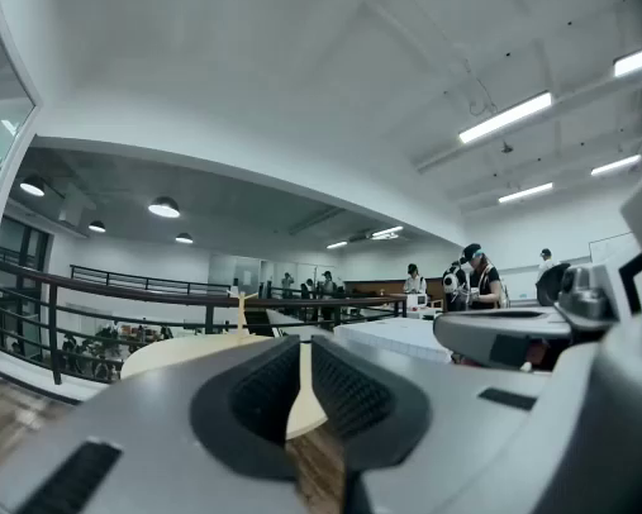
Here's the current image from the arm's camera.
Input: what is the distance from camera to the point at column 189, row 105 minus the distance to the point at column 200, row 351
Use metres. Round it. Just the number.
Output: 0.4
Input: How much distance lies between the point at column 422, row 175 and the point at column 309, row 115, point to point? Use metres. Round it. Just the number.
Output: 2.6
Input: Camera-wise, the point at column 364, row 127 or the point at column 422, row 175, which is closer?
Output: point at column 364, row 127
Input: What distance is the point at column 466, row 169 from the camera at? Use metres. Round it. Just the number.
Output: 3.2
Input: What's the distance to the point at column 171, row 161 from the camera position? Use metres. Round it. Just the number.
Output: 1.2
